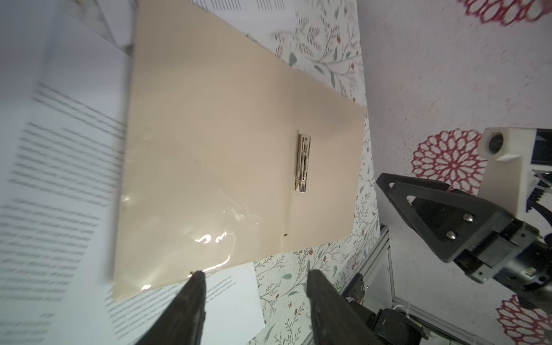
[request] How far is the metal clip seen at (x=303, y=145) from the end effector fingertips? In cm, please. Just the number.
[reply] 29.8
[request] If the end effector travels 43cm straight along where it's pointed, does it stop short of the tan card folder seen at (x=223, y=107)? Reply YES or NO.
[reply] NO
[request] vertical offset of the tan card folder from the tool axis in the gripper's own frame? In cm, please. Just the number. Positive means down.
[reply] -4.2
[request] In this picture, the tan card folder is left of the gripper or right?
[reply] left
